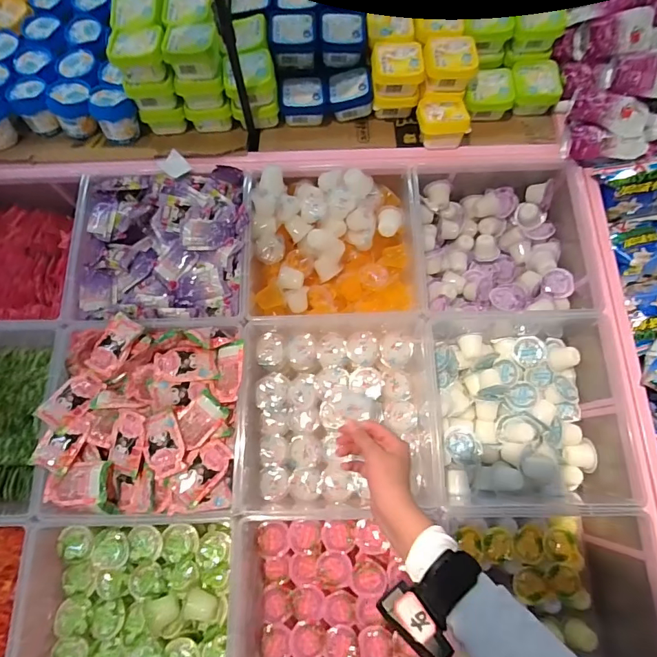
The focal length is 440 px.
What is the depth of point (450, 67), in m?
0.64
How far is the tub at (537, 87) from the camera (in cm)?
69.4
